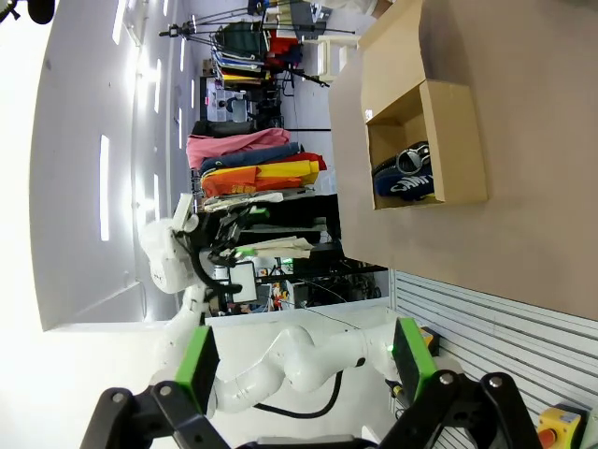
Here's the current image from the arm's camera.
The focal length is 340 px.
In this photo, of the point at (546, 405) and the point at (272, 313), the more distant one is the point at (272, 313).
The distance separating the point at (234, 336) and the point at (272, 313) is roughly 0.30 m.
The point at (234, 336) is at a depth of 1.89 m.
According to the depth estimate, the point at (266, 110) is 6.60 m from the camera.
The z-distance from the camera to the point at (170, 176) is 6.08 m.
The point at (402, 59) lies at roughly 0.49 m from the camera.
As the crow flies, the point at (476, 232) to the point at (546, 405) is 0.36 m.
